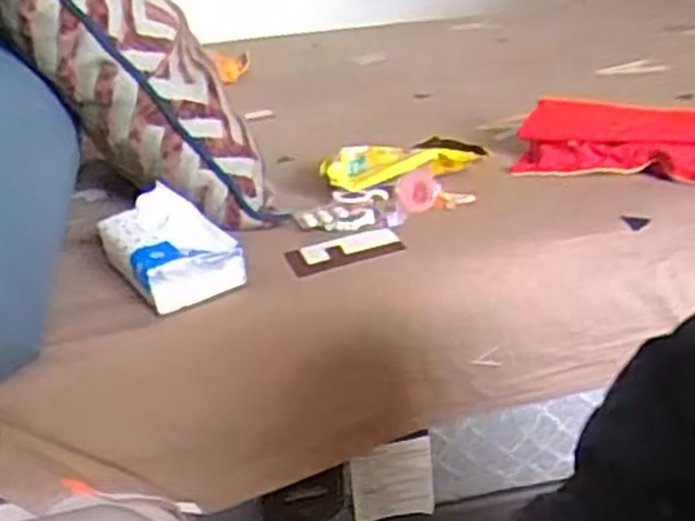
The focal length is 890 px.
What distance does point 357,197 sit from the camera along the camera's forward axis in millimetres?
966

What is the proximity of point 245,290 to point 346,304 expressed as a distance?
0.302ft

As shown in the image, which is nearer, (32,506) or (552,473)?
(32,506)

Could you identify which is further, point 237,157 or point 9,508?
point 237,157

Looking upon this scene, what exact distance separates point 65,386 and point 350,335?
0.248m

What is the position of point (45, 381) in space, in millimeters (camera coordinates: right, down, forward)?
(-250, 100, 738)

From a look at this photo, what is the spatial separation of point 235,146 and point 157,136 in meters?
0.086

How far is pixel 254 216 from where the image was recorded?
0.935 meters

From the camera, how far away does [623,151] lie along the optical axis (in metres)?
1.002

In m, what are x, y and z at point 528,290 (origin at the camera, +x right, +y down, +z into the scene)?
(0.168, 0.028, 0.831)

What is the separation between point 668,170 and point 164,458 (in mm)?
619

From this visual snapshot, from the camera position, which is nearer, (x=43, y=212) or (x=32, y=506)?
(x=32, y=506)

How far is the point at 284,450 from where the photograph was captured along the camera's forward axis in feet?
2.565

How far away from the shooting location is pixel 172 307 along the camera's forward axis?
781mm

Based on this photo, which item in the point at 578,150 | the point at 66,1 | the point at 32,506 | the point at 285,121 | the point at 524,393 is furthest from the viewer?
the point at 285,121

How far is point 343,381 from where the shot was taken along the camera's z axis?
2.618 ft

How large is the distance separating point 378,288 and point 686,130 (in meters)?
0.422

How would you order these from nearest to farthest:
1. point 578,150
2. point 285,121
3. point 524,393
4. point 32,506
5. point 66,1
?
point 32,506 < point 66,1 < point 524,393 < point 578,150 < point 285,121

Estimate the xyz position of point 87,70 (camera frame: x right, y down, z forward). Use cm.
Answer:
(-24.7, -18.0, 82.9)

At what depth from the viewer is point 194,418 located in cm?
76.4

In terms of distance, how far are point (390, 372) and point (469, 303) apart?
0.317ft

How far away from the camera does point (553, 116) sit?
1057mm

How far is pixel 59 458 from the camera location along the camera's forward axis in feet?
2.259
